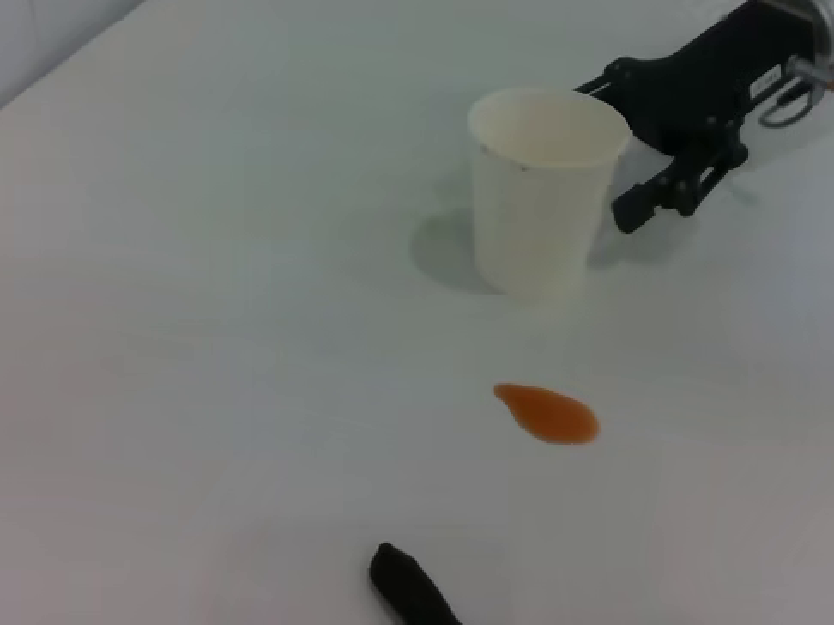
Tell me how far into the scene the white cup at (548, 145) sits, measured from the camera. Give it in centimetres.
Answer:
In camera coordinates, the white cup at (548, 145) has a depth of 48.4 cm.
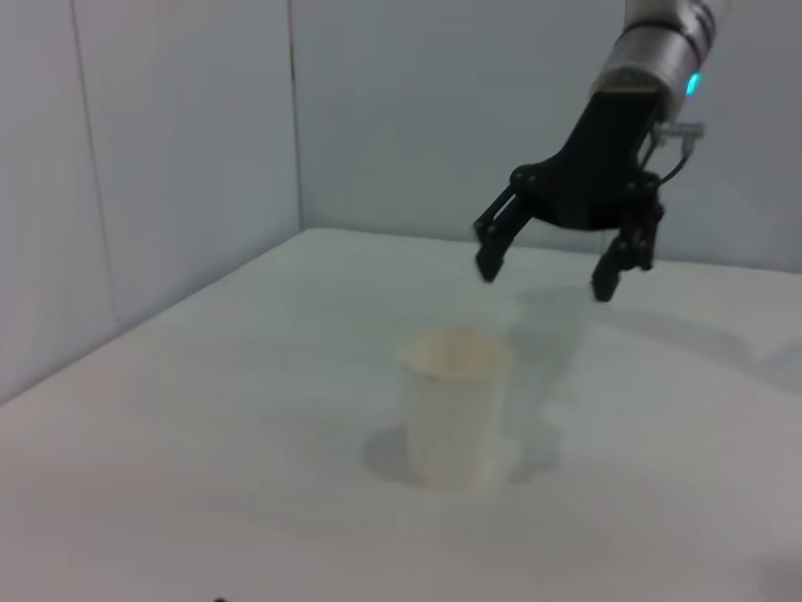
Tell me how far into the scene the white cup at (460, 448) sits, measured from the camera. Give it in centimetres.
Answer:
In camera coordinates, the white cup at (460, 448) has a depth of 43.9 cm.
